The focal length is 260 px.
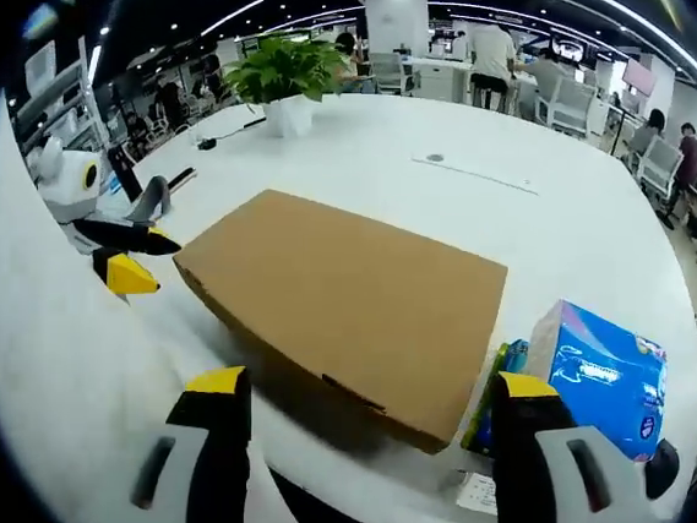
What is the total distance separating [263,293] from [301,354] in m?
0.06

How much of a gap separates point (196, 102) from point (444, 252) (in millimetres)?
6297

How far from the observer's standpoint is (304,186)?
19.36 inches

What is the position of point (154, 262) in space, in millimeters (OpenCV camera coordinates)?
(-386, 3, 408)

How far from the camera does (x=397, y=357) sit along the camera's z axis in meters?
0.15

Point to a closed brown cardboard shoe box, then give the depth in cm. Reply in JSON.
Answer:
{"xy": [348, 303], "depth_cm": 18.7}

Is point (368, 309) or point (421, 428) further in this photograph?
point (368, 309)

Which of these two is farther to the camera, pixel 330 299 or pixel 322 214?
pixel 322 214

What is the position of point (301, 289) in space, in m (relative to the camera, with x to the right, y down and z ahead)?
(-0.036, 0.022, 0.199)

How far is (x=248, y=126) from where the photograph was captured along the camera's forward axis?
90.2cm

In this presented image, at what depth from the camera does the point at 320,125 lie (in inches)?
29.88

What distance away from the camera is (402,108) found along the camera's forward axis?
81.9cm

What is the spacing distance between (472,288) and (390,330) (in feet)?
0.24

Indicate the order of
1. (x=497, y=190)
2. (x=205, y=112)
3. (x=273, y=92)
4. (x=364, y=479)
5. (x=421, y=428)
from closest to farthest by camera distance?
(x=421, y=428), (x=364, y=479), (x=497, y=190), (x=273, y=92), (x=205, y=112)

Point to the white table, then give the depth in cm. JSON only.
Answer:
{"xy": [463, 206], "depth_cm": 39.4}

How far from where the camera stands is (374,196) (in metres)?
0.44

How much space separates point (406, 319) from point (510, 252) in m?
0.24

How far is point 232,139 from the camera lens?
83.9 cm

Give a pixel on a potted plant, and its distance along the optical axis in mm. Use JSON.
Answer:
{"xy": [281, 76], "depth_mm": 533}

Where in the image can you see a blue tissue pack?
[600, 371]

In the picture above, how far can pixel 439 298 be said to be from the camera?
18.2 centimetres
